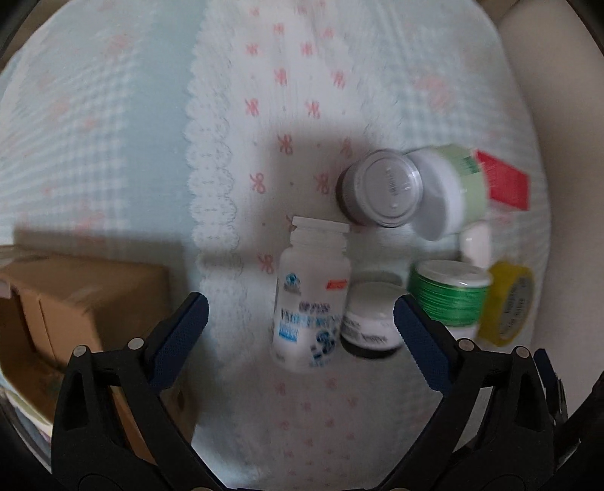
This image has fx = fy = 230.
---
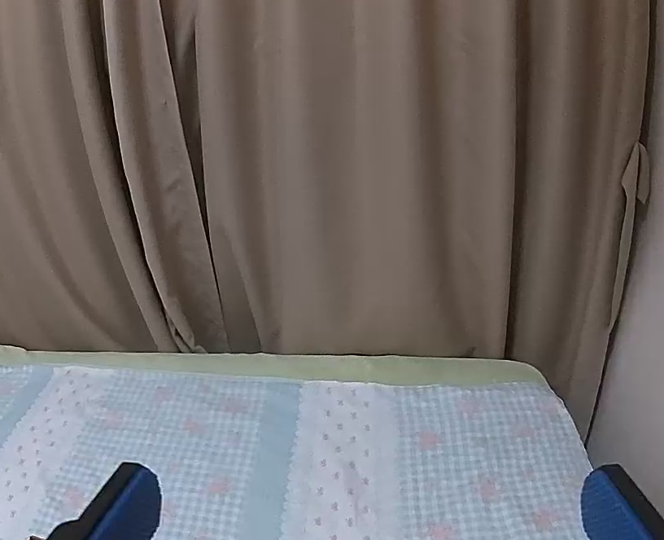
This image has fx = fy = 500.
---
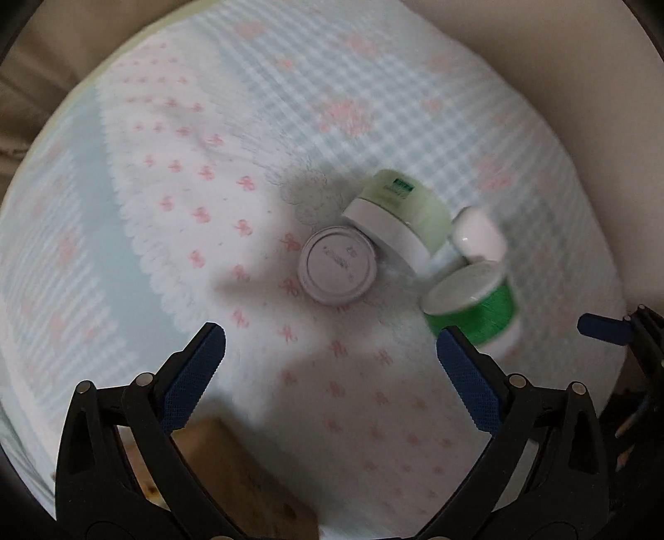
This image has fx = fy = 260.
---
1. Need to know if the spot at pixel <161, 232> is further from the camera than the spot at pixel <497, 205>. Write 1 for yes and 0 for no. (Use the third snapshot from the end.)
0
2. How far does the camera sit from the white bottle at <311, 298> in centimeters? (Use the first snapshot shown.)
14.6
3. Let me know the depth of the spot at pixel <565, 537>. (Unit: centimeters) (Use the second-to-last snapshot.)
59.4
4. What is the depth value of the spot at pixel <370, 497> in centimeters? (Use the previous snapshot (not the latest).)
70.3
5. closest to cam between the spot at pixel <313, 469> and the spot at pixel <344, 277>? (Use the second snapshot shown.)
spot at pixel <313, 469>
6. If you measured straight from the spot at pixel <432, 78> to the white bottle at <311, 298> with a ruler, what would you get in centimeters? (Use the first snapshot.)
24.3
